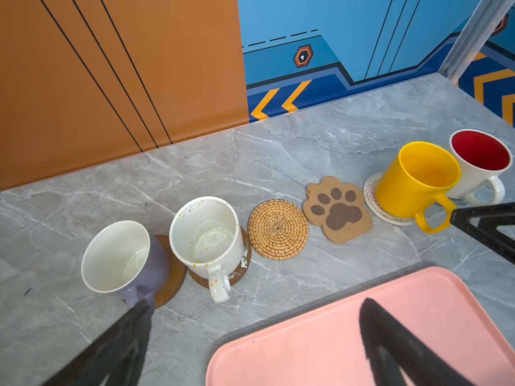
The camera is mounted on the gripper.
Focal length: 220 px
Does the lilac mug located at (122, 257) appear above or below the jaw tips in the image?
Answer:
above
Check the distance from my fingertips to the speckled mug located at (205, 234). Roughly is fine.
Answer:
around 29 centimeters
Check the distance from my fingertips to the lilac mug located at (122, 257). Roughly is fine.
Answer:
around 32 centimeters
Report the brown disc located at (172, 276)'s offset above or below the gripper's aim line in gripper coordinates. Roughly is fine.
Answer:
down by 18 centimeters
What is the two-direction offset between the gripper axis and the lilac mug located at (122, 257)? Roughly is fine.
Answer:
left by 20 centimeters, down by 15 centimeters
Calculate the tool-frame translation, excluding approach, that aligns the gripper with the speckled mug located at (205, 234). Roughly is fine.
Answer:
left by 8 centimeters, down by 14 centimeters
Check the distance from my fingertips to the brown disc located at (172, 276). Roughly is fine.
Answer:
around 29 centimeters
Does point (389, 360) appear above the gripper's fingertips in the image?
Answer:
no
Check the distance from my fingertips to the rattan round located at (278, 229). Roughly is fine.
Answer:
around 29 centimeters
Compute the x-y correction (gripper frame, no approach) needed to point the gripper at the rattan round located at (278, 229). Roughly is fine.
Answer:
right by 4 centimeters, down by 14 centimeters
